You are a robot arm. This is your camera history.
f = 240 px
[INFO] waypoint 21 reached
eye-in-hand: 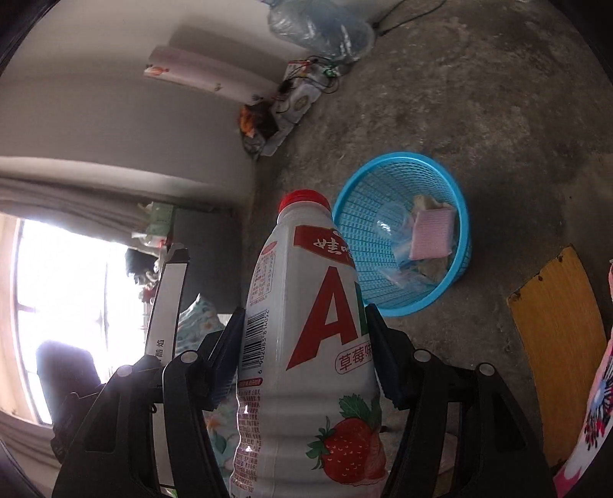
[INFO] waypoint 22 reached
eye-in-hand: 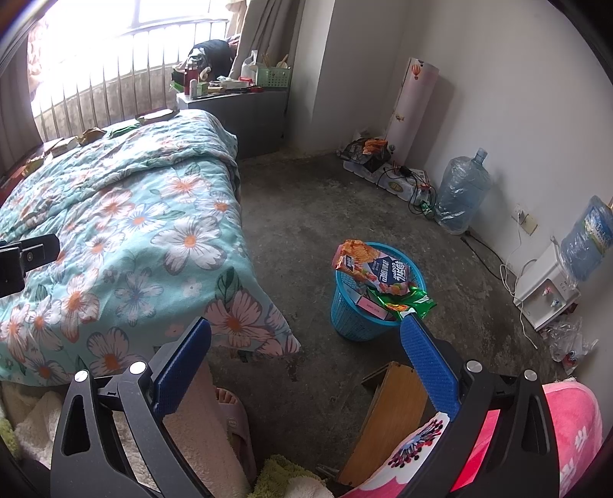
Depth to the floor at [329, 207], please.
That's 1.104 m.
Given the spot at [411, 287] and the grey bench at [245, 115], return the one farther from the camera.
The farther one is the grey bench at [245, 115].
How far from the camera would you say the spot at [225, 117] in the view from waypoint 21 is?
Roughly 1.244 m.
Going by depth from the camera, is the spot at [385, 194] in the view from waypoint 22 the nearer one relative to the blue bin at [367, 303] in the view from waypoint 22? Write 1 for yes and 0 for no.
0
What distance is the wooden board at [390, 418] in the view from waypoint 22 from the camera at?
Somewhere near 0.395 m.
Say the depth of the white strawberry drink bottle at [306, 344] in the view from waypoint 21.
That's 0.086 m.
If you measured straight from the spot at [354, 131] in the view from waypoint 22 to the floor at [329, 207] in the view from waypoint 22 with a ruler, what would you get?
About 0.775 m.
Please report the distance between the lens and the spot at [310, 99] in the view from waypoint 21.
Its depth is about 0.895 m.
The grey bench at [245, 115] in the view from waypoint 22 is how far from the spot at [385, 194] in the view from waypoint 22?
About 0.903 m.
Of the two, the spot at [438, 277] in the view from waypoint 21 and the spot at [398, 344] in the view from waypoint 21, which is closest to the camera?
The spot at [398, 344] in the view from waypoint 21, it seems.
